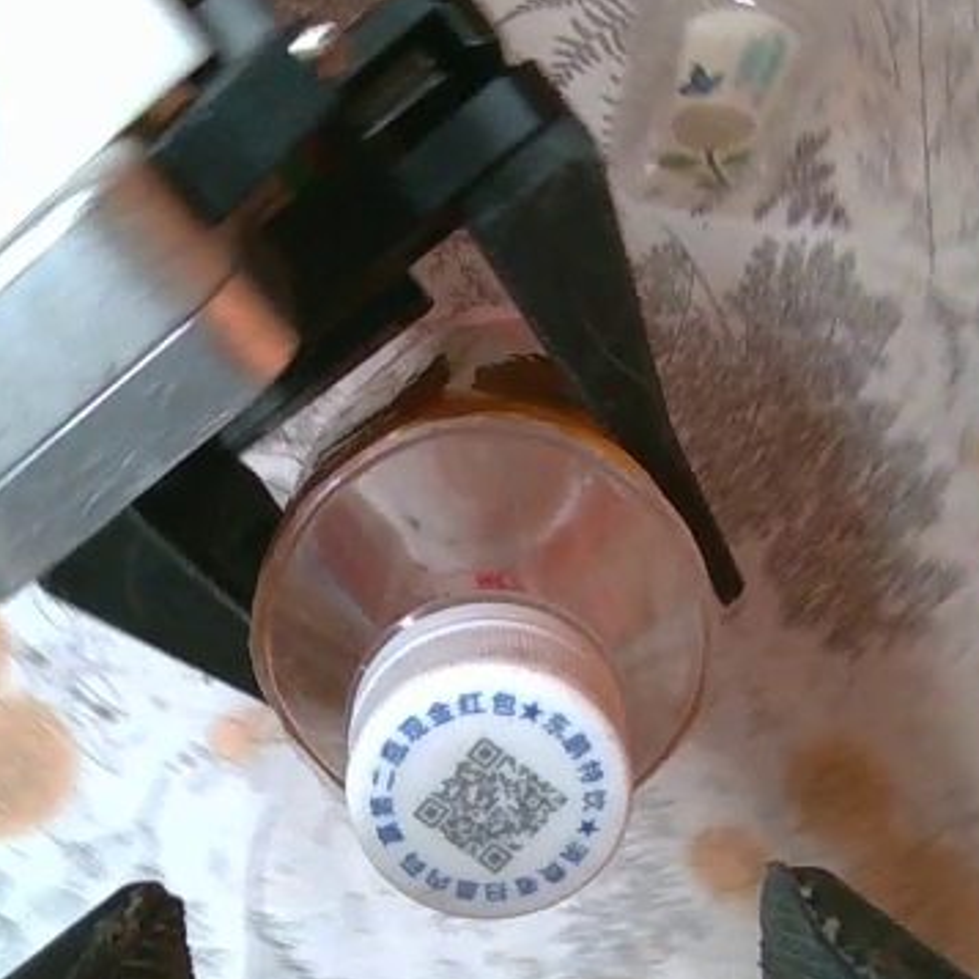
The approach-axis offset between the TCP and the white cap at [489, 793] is 15 millimetres.
